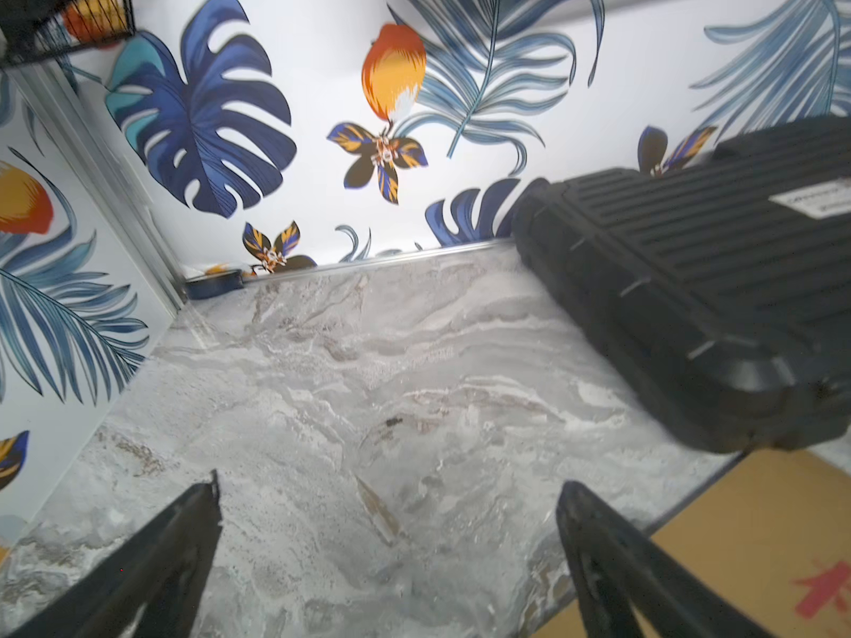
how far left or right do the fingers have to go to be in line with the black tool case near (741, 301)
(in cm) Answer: Right by 22.2 centimeters
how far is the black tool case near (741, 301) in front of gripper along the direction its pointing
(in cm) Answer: 13.7 centimeters
